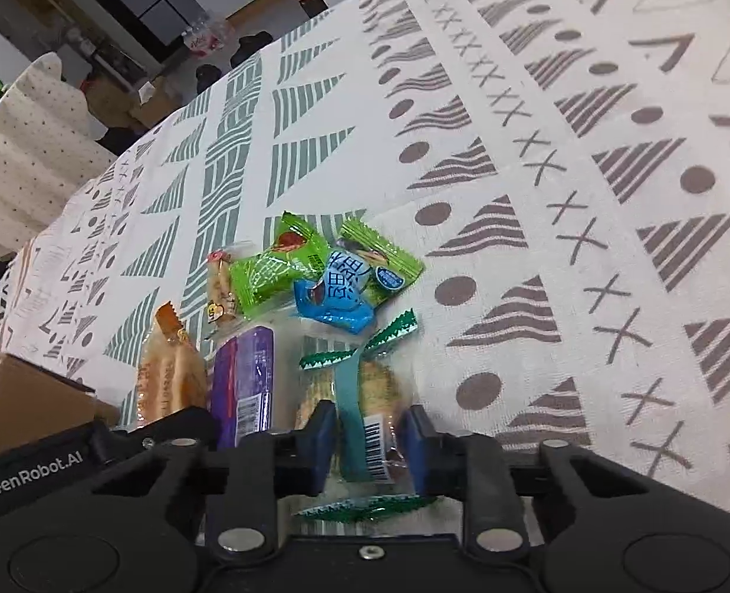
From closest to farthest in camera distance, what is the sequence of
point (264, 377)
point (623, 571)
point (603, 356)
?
point (623, 571) < point (603, 356) < point (264, 377)

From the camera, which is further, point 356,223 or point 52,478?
point 356,223

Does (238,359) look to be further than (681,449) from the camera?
Yes

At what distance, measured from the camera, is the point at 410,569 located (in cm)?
5.1

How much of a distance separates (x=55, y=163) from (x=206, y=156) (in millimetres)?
648

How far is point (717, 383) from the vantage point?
107 millimetres

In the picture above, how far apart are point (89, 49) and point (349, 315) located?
3.224 meters

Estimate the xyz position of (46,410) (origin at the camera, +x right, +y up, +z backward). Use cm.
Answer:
(-19.1, -6.7, -20.6)

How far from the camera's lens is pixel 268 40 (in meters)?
1.698

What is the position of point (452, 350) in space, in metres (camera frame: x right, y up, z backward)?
(0.034, -0.021, -0.168)

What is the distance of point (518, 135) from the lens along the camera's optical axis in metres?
0.202

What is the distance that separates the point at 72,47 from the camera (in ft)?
6.800

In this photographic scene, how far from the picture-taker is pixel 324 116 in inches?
11.96

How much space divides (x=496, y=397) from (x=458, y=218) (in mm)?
87

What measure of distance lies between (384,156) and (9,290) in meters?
0.792

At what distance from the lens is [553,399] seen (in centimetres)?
13.9

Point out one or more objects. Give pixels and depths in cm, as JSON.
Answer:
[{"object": "tablecloth", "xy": [624, 213], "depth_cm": 15.5}, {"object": "teal-striped cookie pack", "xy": [359, 408], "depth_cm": 13.7}]

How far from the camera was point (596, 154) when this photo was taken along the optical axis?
17.4cm
